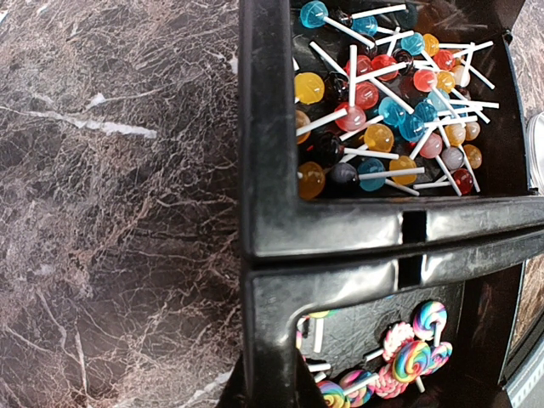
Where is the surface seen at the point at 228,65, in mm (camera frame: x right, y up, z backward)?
(-20, 76, -146)

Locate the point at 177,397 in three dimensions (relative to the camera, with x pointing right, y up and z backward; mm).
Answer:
(-52, -115, -143)

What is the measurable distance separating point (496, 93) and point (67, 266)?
26.7 centimetres

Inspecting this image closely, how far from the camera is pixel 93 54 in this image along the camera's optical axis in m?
0.13

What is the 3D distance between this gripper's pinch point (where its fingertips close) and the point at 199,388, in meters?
0.09

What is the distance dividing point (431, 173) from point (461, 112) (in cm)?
4.6

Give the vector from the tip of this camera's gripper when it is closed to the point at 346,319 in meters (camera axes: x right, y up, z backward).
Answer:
(0.039, -0.003, -0.042)

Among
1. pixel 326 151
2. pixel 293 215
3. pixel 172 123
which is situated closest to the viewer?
pixel 293 215

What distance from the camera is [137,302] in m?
0.14

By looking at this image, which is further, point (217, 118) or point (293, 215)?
point (217, 118)

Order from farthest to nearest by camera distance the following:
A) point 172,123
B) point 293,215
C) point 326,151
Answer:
point 172,123 > point 326,151 > point 293,215

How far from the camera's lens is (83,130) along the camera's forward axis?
13.3 centimetres

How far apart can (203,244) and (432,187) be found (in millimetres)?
125

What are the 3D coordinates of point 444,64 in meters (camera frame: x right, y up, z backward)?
(0.108, 0.084, -0.138)

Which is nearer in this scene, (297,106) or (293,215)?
(293,215)

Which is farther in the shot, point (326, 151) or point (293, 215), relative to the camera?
point (326, 151)

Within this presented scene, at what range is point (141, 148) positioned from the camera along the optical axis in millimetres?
139

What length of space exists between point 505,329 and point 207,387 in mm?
182

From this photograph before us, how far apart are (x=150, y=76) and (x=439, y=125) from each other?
16.0 cm

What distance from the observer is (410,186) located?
5.39 inches

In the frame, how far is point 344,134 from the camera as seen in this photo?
127 mm

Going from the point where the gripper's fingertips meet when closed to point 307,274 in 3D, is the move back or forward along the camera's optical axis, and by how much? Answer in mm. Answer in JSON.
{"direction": "back", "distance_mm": 43}

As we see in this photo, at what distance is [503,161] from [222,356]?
19.9 centimetres

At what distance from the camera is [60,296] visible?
0.433 feet

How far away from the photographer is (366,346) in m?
0.14

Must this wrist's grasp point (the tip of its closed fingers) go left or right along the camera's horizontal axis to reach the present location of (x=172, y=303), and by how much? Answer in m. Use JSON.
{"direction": "left", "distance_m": 0.051}

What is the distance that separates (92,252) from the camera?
135 mm
